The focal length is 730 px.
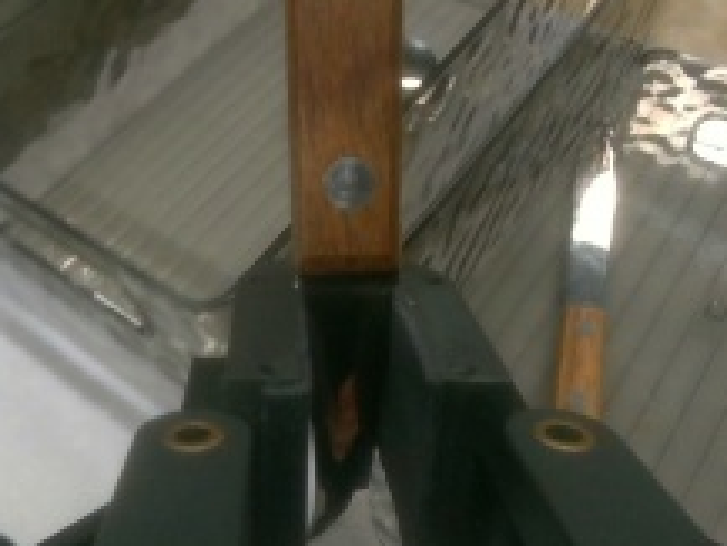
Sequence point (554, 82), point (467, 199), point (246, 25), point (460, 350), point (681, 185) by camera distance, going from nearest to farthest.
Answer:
point (460, 350) < point (467, 199) < point (554, 82) < point (681, 185) < point (246, 25)

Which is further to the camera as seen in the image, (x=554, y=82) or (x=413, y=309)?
(x=554, y=82)

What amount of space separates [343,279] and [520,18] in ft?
0.697

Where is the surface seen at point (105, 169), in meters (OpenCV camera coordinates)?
(-0.116, -0.047, 0.315)

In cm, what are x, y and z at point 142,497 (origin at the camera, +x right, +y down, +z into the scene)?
(-1.8, 1.9, 5.9)

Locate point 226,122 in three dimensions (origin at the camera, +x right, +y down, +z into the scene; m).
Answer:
(-0.064, -0.070, 0.332)

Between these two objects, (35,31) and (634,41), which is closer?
(35,31)

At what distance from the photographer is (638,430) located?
0.804ft

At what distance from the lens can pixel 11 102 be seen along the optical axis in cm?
27.3

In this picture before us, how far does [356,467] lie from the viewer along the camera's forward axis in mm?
94

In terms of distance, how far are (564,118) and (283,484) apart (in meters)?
0.231

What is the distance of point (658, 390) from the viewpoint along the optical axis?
0.253m

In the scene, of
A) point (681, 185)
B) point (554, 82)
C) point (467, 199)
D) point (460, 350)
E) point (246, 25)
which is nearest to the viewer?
point (460, 350)

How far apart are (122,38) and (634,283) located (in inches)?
9.14

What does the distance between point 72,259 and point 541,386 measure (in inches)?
6.36

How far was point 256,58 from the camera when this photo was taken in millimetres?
359

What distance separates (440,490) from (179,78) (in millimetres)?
314

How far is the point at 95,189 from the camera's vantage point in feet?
1.011

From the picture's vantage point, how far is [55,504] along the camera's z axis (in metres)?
0.230

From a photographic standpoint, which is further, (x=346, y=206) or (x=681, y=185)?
(x=681, y=185)

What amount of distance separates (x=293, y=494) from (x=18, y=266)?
0.253 metres

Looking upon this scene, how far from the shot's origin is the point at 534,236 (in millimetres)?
287

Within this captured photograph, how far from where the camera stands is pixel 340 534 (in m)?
0.085
